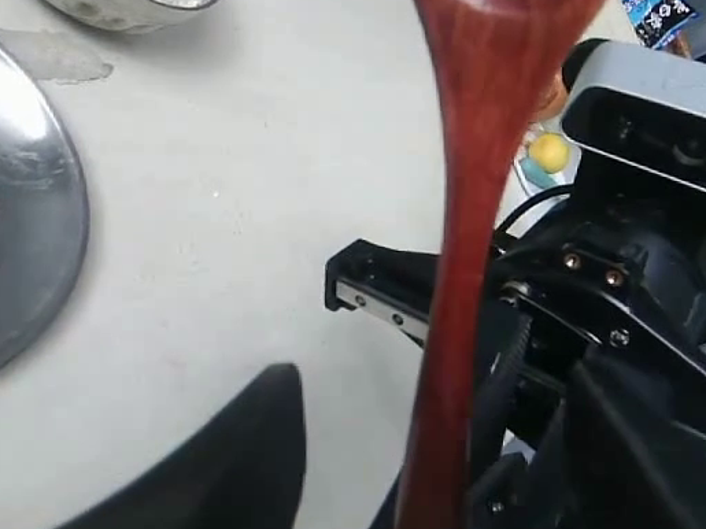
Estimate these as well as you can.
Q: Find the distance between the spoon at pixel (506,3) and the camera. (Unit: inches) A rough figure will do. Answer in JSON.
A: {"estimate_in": 3}
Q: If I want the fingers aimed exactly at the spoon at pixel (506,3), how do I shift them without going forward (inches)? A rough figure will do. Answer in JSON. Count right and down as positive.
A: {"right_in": 0, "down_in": -3}
